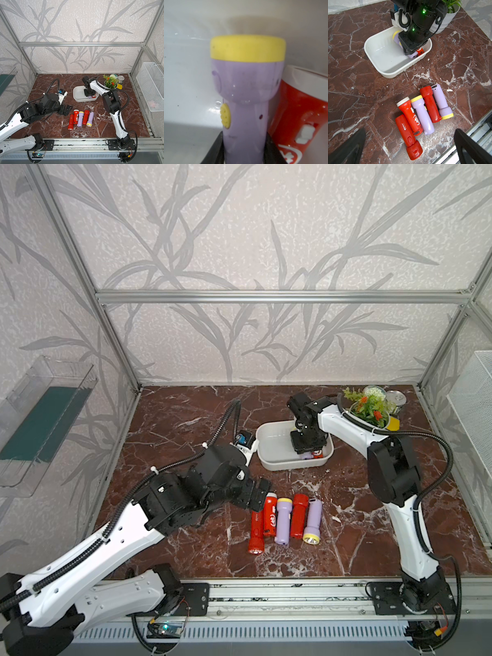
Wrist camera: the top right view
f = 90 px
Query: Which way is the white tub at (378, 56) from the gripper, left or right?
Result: left
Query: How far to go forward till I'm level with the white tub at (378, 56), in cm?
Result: 32.8
